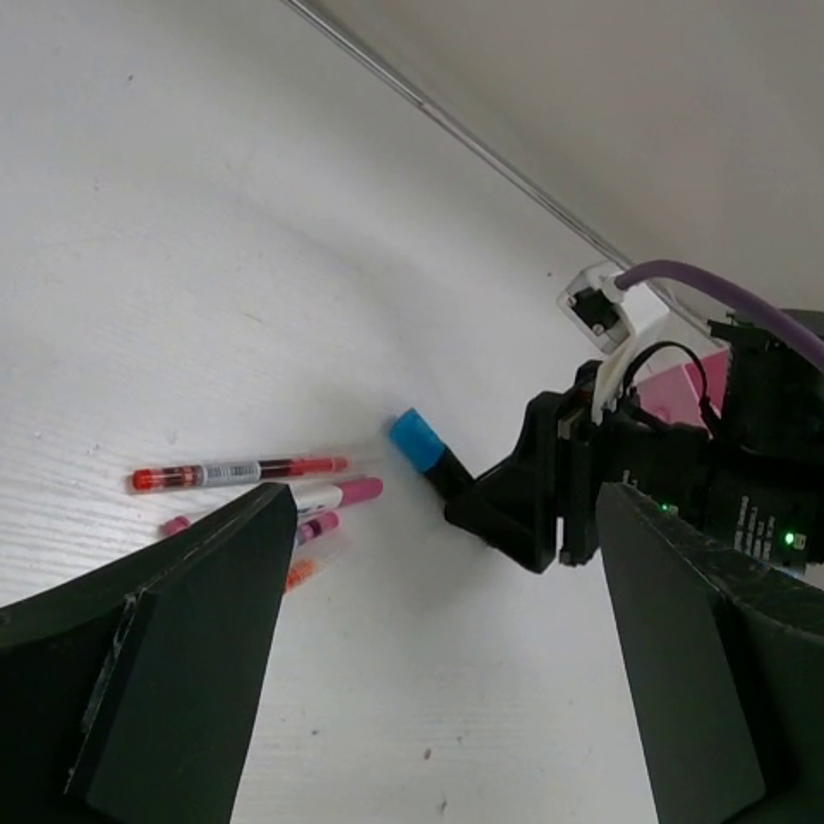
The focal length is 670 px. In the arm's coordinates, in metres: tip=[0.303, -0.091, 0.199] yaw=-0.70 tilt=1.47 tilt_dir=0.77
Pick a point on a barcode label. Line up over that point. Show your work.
Barcode label: pixel (218, 472)
Where the gripper would land: (125, 640)
Error right in the picture ~ 0.022 m
Error up in the picture ~ 0.080 m
Picture right, in the arm's axes = (cos(yaw), sin(yaw)) = (cos(-0.70), sin(-0.70)) = (0.765, -0.644)
Picture up, in the arm's axes = (-sin(yaw), cos(yaw)) = (0.644, 0.765)
Move = error right * picture right + error up * picture up = 0.022 * (0.765, -0.644) + 0.080 * (0.644, 0.765) = (0.068, 0.047) m
Goal = tip + move = (0.303, -0.091) + (0.068, 0.047) = (0.371, -0.044) m
Length of the move = sqrt(0.068**2 + 0.047**2) = 0.083 m
Lined up to begin with (within 0.02 m)? 0.083 >= 0.02, so no
